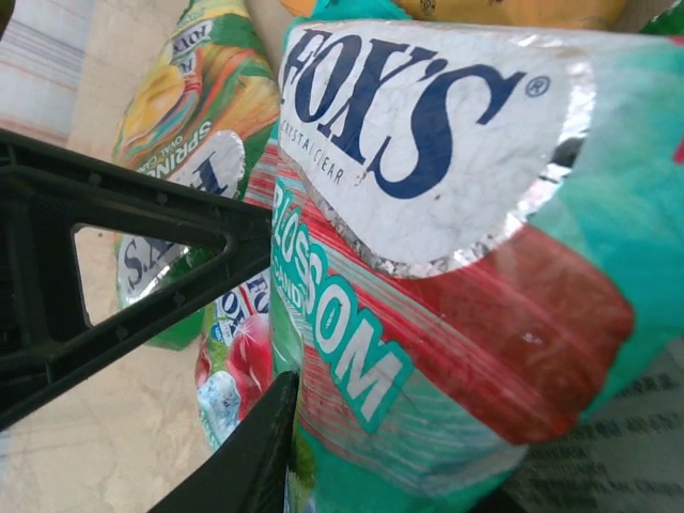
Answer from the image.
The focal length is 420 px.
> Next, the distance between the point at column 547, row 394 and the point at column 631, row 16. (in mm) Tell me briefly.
Approximately 88 millimetres.
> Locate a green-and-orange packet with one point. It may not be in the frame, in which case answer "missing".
column 193, row 118
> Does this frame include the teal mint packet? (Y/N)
Y
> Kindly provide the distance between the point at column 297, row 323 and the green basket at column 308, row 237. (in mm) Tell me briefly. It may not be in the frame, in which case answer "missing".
missing
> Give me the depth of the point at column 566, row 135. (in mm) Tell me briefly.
Depth: 48 millimetres.
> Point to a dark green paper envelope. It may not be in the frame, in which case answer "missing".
missing
